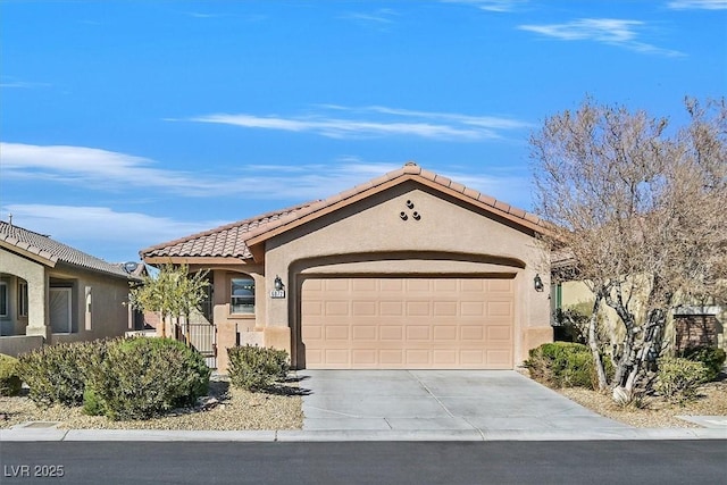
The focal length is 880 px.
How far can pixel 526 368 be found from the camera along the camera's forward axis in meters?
20.4

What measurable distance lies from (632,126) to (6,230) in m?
21.9

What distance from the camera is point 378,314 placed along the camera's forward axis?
2077 cm

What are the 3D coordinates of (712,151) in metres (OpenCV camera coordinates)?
(7.14, -1.86, 18.05)

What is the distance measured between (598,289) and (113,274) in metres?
22.3

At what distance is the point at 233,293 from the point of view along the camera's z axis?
23.3 metres

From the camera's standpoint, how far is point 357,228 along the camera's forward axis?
2048 cm

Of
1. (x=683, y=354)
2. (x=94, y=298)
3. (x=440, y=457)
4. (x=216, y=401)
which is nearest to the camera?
(x=440, y=457)

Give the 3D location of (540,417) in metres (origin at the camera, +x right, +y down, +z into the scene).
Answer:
(3.07, 3.04, 15.34)

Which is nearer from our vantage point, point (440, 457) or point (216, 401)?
point (440, 457)

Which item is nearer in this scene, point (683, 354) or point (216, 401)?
point (216, 401)

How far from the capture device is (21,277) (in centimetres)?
2562

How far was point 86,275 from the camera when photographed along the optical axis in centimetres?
3116

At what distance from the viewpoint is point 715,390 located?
1828 centimetres

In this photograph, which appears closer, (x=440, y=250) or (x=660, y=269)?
(x=660, y=269)

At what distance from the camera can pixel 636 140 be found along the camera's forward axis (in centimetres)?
1636

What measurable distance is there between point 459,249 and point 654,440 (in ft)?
25.7

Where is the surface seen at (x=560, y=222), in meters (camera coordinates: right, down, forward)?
(3.87, -0.40, 17.33)

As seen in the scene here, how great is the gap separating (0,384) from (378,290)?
846 centimetres

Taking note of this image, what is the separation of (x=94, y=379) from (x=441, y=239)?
9.18 metres

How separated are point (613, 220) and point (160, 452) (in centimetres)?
903

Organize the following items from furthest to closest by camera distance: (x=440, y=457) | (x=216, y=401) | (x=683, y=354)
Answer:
(x=683, y=354) → (x=216, y=401) → (x=440, y=457)

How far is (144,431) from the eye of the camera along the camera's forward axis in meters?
13.4
